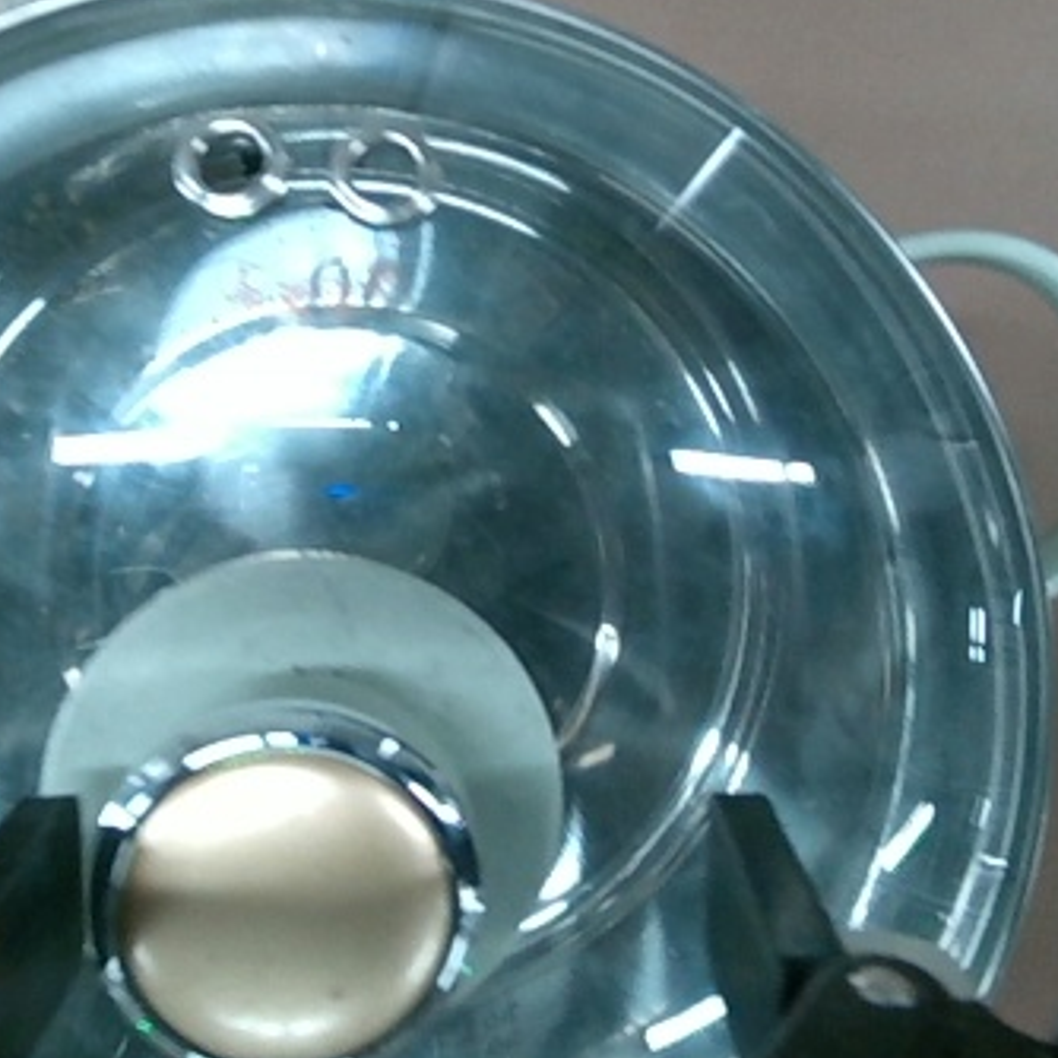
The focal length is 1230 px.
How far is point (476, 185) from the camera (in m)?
0.20
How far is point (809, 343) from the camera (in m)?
0.21
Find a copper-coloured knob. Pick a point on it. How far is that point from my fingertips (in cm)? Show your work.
Where the fingertips would meet: at (395, 836), depth ≈ 16.4 cm
Copper-coloured knob: at (280, 904), depth ≈ 14.2 cm
Forward = object depth − fingertip depth = 14.2 − 16.4 = -2.2 cm
Right of the fingertips ≈ -1.2 cm
Down from the fingertips ≈ 0.0 cm
Distance = √(forward² + right² + down²) = √((-2.2)² + (-1.2)² + 0.0²) = 2.5 cm
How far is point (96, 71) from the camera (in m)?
0.19
